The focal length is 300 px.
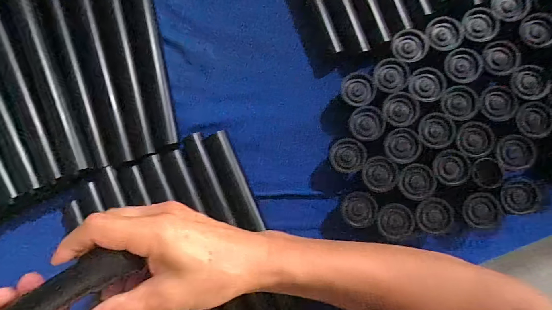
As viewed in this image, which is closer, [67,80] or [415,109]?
[415,109]

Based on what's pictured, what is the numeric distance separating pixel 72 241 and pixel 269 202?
19.3 cm

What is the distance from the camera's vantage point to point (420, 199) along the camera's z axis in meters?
0.288

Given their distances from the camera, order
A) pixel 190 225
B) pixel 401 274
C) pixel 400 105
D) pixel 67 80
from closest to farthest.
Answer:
pixel 190 225 < pixel 401 274 < pixel 400 105 < pixel 67 80

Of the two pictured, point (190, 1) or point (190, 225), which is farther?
point (190, 1)

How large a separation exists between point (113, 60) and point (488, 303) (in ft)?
1.432

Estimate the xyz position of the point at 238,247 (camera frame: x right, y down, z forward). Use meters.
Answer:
(-0.029, 0.071, 0.229)

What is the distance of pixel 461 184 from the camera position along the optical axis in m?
0.284

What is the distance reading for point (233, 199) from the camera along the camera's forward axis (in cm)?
31.5

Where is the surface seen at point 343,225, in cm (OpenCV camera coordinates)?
(6.7, 7.0, 29.6)

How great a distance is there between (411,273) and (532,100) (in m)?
0.198

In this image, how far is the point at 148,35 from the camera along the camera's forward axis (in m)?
0.336

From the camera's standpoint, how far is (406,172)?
292 millimetres

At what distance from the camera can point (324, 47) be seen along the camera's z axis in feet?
1.084

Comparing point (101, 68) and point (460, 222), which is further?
point (101, 68)

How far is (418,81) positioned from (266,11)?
18.9 cm

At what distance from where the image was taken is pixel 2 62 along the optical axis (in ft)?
1.044

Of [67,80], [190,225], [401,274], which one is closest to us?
[190,225]

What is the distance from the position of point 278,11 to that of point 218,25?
0.243 feet

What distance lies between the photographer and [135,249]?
0.204 metres

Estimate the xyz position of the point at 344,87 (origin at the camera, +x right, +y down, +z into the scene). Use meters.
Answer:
(0.070, -0.069, 0.306)

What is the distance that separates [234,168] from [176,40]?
0.172 m

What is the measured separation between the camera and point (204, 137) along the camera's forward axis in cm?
32.8
